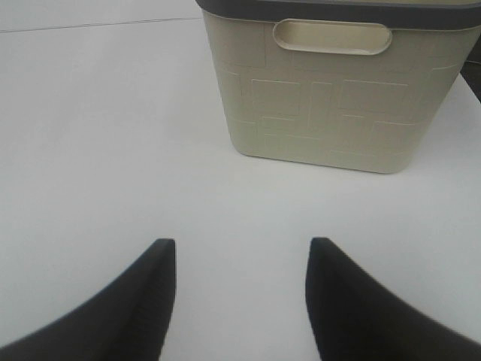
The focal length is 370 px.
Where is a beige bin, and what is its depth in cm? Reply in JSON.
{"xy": [334, 90], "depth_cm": 35.2}
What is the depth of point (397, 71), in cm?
32.0
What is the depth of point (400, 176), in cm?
44.4
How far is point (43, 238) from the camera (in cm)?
41.8
